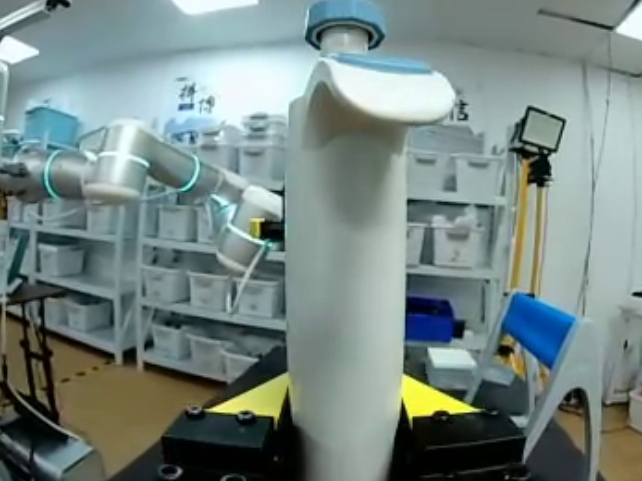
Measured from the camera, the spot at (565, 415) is 205 centimeters away.
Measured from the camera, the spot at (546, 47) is 232 centimeters away.
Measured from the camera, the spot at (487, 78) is 255 centimeters away.
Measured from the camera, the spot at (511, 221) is 198 centimeters away.
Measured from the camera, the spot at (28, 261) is 284 centimeters away.
